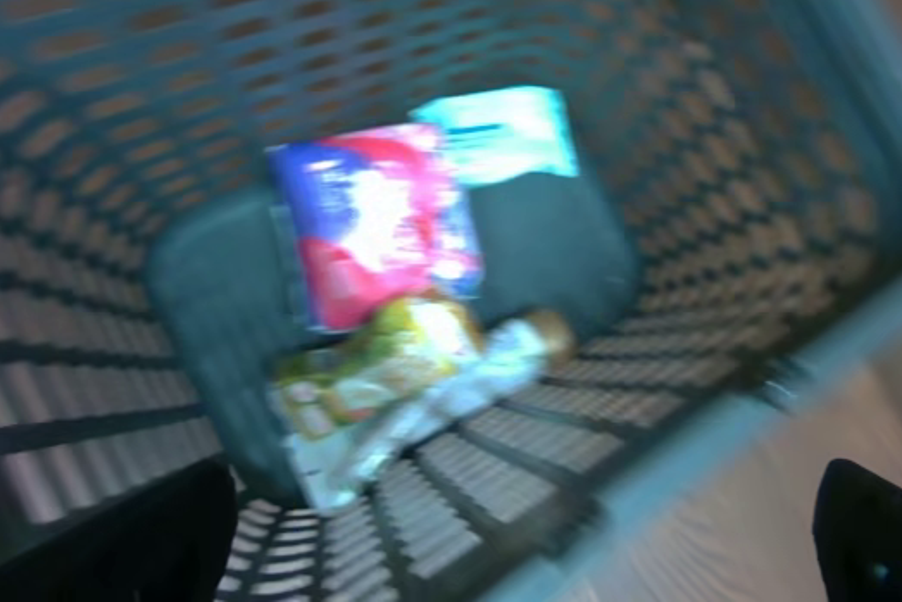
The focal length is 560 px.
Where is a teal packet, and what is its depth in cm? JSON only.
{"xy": [504, 125], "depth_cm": 45.7}
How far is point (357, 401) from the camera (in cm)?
36.2
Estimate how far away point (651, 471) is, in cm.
20.9
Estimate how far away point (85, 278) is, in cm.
29.8
